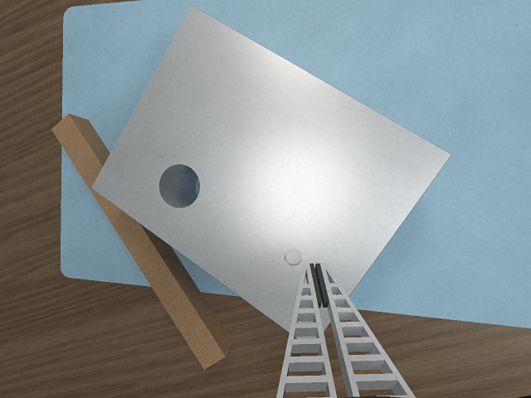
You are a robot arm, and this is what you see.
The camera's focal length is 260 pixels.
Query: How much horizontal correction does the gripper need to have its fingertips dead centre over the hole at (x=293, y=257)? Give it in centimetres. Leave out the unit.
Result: 1.3
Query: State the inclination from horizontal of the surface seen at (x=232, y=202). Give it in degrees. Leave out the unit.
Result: 0
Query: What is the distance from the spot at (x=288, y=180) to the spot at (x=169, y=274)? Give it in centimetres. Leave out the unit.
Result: 13.2
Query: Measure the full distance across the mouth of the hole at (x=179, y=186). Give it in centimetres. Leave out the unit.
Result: 2.9
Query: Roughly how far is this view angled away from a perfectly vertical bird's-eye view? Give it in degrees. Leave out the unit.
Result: 10
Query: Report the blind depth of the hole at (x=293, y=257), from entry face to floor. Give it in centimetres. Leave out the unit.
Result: 0.4
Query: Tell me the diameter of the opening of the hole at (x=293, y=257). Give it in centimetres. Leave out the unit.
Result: 1.1
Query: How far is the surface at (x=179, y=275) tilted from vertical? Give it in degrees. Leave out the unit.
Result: 1
